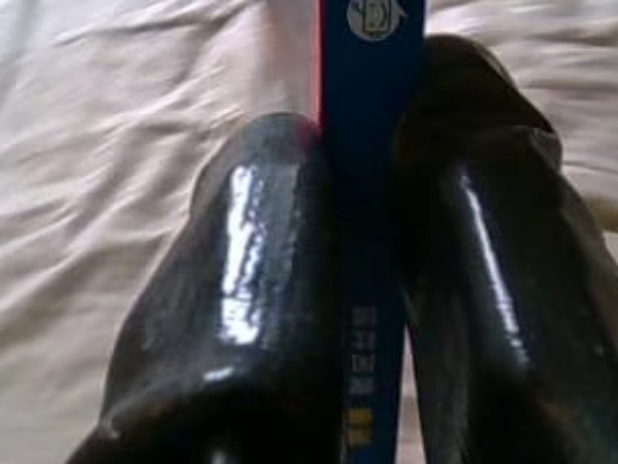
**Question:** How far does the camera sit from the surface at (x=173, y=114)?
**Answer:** Around 55cm.

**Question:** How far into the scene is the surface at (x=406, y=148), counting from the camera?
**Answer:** Around 7cm.

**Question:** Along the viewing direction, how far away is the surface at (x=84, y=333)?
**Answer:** Around 43cm.

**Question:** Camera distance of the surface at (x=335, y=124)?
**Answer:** Around 8cm.

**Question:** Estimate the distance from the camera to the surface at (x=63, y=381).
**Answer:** Around 42cm.

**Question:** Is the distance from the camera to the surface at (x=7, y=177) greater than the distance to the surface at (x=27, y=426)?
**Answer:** Yes.

